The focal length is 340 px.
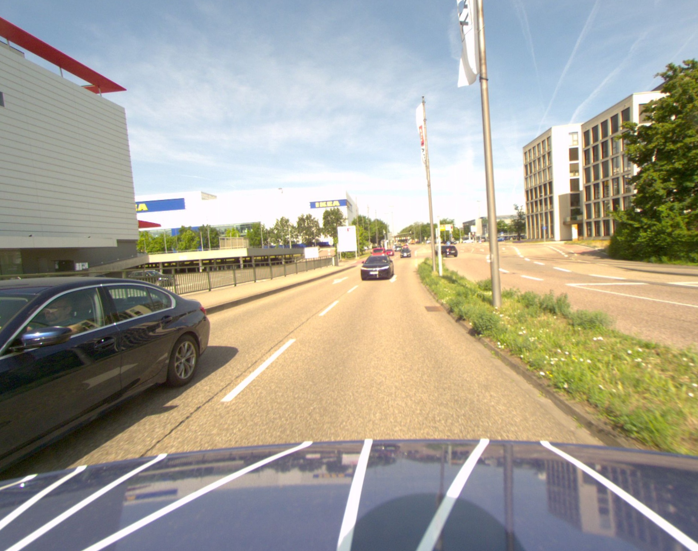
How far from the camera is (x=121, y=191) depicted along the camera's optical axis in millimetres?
55792

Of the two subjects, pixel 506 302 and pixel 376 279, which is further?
pixel 376 279

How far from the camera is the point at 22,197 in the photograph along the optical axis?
41.6m

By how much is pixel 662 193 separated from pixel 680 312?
20.8 metres

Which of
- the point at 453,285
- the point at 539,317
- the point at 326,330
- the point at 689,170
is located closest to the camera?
the point at 539,317

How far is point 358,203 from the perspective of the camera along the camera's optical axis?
61082 millimetres

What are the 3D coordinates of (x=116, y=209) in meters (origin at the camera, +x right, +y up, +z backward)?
(-35.18, 10.08, -54.55)

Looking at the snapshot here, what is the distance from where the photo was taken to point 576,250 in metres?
37.9

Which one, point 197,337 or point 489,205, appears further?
point 489,205

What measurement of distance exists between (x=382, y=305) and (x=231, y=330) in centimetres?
509

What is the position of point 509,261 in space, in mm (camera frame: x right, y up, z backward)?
(15007, 1269, -30988)

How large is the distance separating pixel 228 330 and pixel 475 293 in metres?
7.57

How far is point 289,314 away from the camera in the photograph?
1092 centimetres

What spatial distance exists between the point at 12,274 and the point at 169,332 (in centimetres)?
5045

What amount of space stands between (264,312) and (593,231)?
7309cm

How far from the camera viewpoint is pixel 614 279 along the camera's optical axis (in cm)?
1568

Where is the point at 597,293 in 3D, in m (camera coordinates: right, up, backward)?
(8.44, -0.61, -11.12)

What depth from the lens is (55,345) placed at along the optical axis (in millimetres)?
3418

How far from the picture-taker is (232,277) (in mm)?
18805

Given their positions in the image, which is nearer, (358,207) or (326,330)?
(326,330)

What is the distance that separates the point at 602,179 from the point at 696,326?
69.9m

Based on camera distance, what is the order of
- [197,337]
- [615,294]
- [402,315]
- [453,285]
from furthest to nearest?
[453,285] > [615,294] > [402,315] > [197,337]

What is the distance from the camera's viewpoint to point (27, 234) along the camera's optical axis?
41.9 meters
